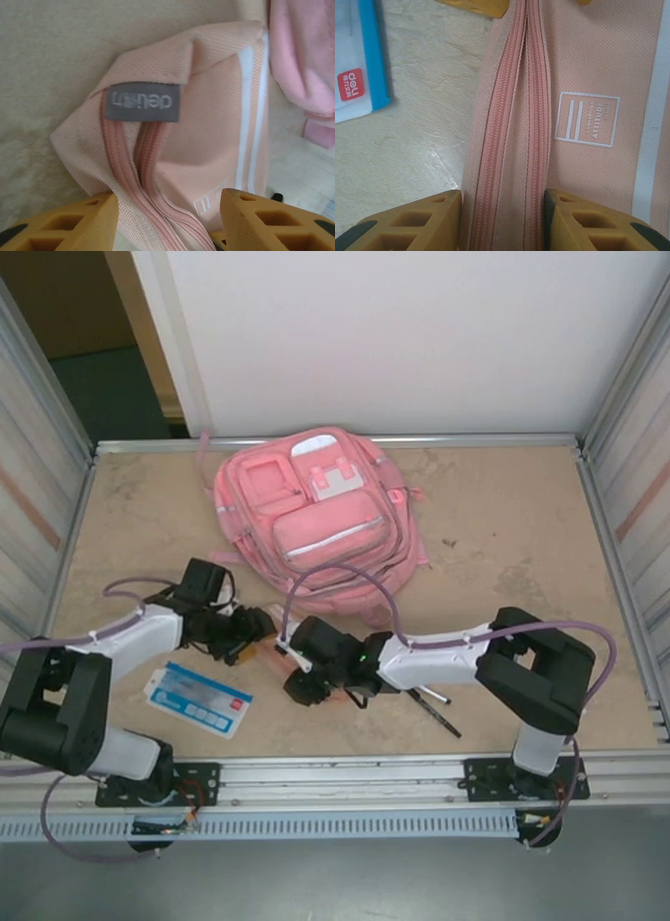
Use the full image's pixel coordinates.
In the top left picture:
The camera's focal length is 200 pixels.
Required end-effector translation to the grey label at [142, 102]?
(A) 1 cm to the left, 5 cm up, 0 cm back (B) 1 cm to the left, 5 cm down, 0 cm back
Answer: A
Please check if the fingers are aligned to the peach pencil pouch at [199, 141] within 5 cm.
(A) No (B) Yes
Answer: B
